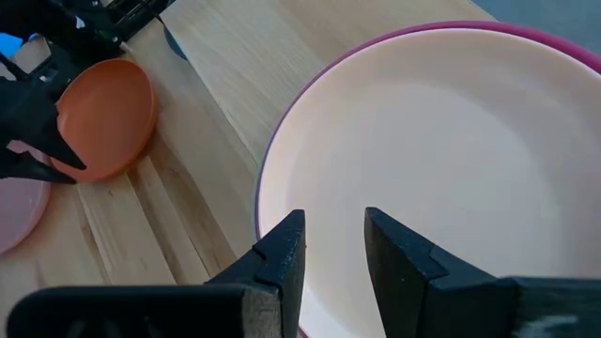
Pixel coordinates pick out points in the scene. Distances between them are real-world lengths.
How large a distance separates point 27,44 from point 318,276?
2.535ft

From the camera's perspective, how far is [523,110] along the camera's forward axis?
0.524ft

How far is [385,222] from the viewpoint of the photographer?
9.3 centimetres

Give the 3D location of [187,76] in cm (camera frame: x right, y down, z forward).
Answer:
(-18.7, -14.6, 47.2)

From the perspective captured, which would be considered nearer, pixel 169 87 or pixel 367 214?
pixel 367 214

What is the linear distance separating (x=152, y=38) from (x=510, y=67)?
1.773 ft

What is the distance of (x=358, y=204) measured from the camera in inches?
7.22

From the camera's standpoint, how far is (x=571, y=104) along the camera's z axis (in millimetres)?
148

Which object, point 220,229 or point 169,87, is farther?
point 169,87

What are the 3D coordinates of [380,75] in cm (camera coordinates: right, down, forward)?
(4.6, -5.9, 19.0)

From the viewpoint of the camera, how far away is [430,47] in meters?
0.177

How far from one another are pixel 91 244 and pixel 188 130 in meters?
0.220

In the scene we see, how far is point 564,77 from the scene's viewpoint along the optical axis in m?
0.147

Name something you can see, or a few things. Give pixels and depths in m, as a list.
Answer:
- cream plate (441, 160): 0.173 m
- magenta plate (526, 33): 0.151 m

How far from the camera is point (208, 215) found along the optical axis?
40.2 centimetres

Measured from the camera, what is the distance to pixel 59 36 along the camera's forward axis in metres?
0.476

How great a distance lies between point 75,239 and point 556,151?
0.572 m

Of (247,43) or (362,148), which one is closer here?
(362,148)
